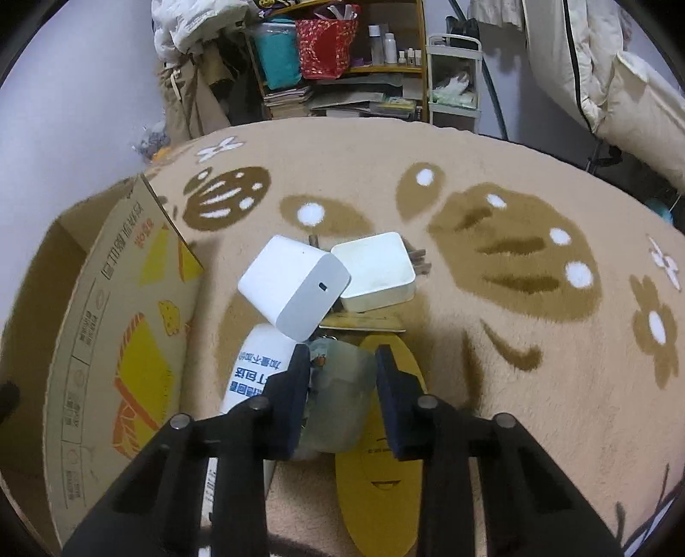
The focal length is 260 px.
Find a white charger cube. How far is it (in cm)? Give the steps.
Location: (293, 281)
Endpoints: (266, 319), (318, 249)
Apparent size = sqrt((318 - 266)^2 + (319 - 249)^2) = 87 px
Real size: about 4.8 cm
Distance from the camera = focal length * real size / apparent size = 260 * 4.8 / 87 = 14.3 cm
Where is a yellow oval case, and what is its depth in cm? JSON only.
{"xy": [379, 490], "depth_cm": 10.4}
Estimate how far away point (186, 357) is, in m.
0.167
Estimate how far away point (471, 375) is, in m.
0.136
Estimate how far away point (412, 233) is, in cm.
20.2
